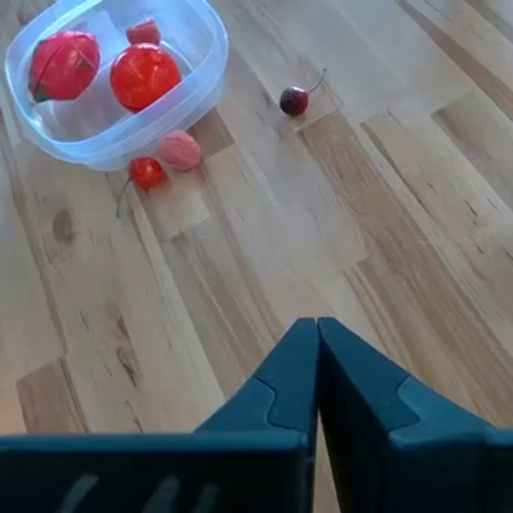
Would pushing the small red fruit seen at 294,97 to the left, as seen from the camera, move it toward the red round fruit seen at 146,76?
yes
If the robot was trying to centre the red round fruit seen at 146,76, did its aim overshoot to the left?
no
